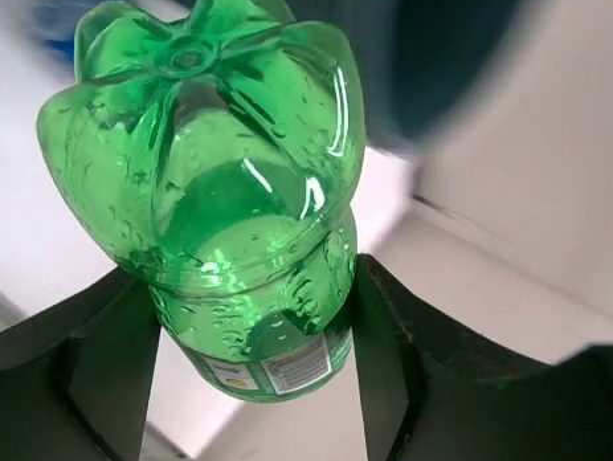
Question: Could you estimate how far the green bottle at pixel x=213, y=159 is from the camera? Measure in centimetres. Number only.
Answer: 8.3

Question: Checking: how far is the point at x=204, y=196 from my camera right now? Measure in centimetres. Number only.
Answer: 8.5

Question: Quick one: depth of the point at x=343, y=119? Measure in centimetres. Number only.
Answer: 9.1

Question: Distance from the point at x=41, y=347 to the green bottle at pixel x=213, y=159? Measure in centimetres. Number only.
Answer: 3.9

